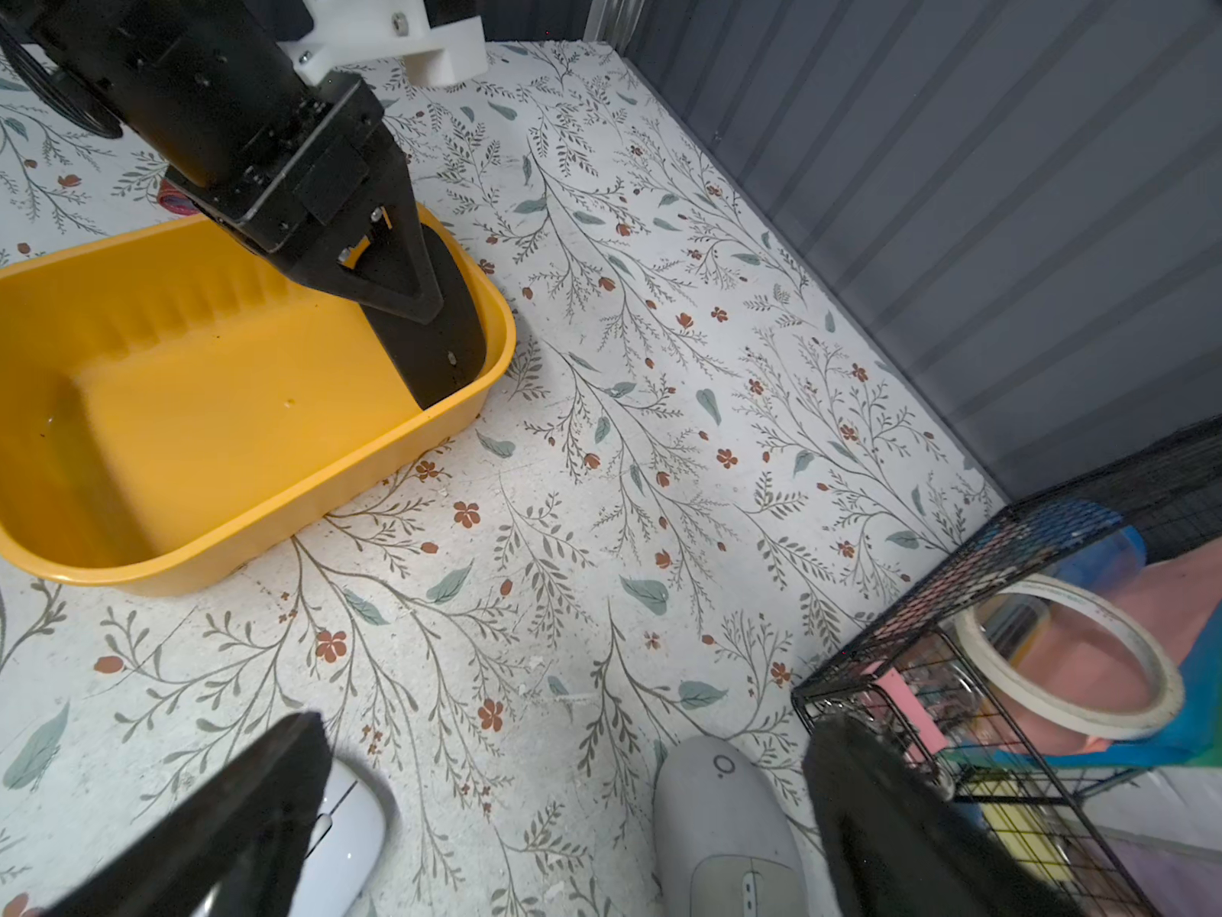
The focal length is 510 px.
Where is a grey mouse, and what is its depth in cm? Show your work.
Location: (730, 870)
Edge pixels: (654, 831), (788, 824)
Size in pixels = sqrt((788 - 654)**2 + (831 - 824)**2) = 134 px
Physical size ~ 6.5 cm
Depth = focal length * physical size / size in pixels = 510 * 6.5 / 134 = 24.7 cm
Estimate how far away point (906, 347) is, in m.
0.523
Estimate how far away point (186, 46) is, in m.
0.159
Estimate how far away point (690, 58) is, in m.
0.612
